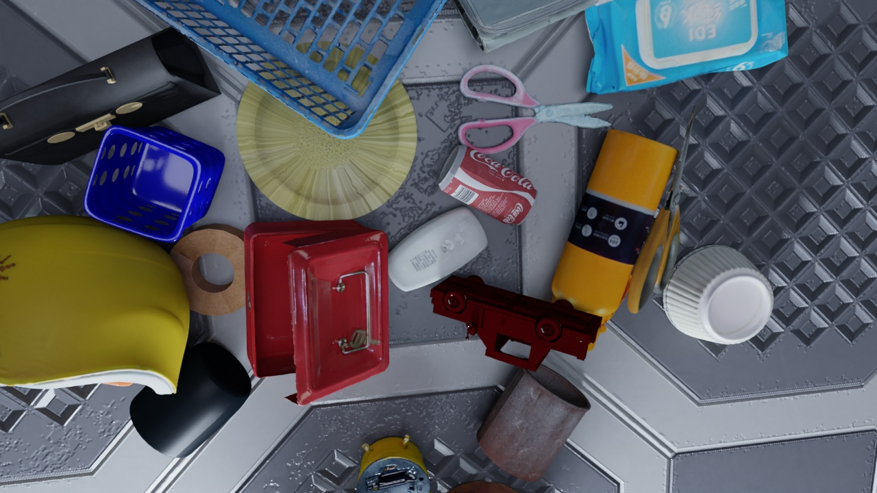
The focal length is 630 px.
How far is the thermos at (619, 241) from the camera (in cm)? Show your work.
Edge pixels: (644, 138), (580, 310)
Actual size across the line of sight ≈ 19.8 cm
Size in the image = sqrt((644 - 580)^2 + (310 - 138)^2) = 184 px
Depth = focal length * actual size / size in the image = 630 * 19.8 / 184 = 67.8 cm
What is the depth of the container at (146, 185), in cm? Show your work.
Edge pixels: (94, 161), (212, 202)
Actual size across the line of sight ≈ 11.7 cm
Size in the image = sqrt((212 - 94)^2 + (202 - 161)^2) = 125 px
Depth = focal length * actual size / size in the image = 630 * 11.7 / 125 = 59.0 cm
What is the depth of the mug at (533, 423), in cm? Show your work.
Edge pixels: (562, 376), (498, 467)
Actual size across the line of sight ≈ 12.7 cm
Size in the image = sqrt((562 - 498)^2 + (467 - 376)^2) = 111 px
Depth = focal length * actual size / size in the image = 630 * 12.7 / 111 = 72.1 cm
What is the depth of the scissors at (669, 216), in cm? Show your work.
Edge pixels: (695, 112), (627, 296)
Actual size across the line of sight ≈ 20.7 cm
Size in the image = sqrt((695 - 627)^2 + (296 - 112)^2) = 196 px
Depth = focal length * actual size / size in the image = 630 * 20.7 / 196 = 66.5 cm
